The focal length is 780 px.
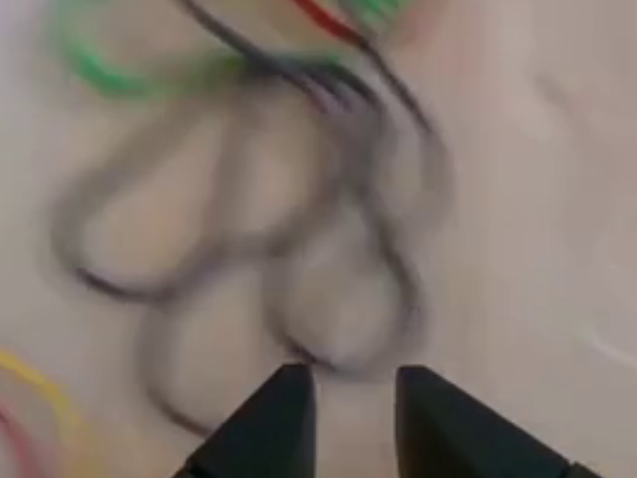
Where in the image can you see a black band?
(254,230)

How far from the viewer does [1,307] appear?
149 mm

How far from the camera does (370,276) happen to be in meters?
0.17

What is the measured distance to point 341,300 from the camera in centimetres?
16.5

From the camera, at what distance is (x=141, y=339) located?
0.501ft

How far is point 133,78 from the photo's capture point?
17.1cm

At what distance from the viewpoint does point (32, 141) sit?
0.16 meters

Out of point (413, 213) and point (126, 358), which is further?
point (413, 213)

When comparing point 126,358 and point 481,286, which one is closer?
point 126,358

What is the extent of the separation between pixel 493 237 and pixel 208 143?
0.218 ft

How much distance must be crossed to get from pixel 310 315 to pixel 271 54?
0.06 m

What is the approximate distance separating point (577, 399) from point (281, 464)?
0.372 feet

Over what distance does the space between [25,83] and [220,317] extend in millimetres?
65

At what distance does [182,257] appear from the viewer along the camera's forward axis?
16.0 centimetres

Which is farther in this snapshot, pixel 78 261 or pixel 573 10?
pixel 573 10

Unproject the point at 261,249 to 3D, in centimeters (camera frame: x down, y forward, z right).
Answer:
(0.2, 16.5, -1.2)

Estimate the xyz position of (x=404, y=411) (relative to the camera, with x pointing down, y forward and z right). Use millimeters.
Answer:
(23, 105, 11)

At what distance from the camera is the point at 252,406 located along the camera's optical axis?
8.9 cm
